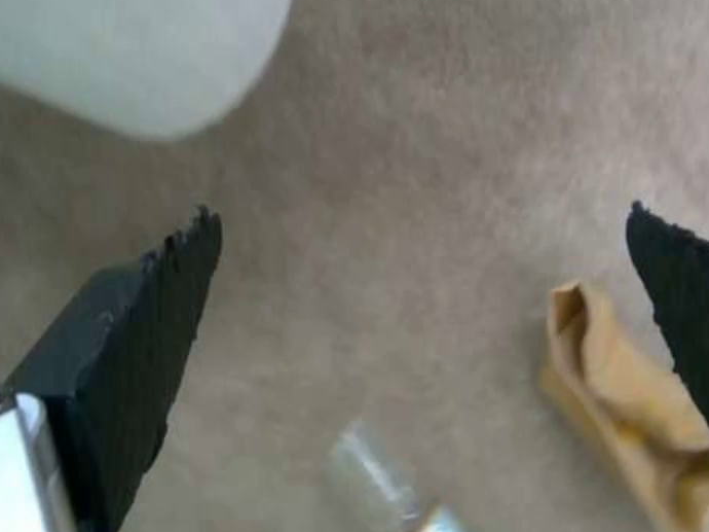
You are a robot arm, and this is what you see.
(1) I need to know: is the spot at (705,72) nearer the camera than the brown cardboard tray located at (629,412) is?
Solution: No.
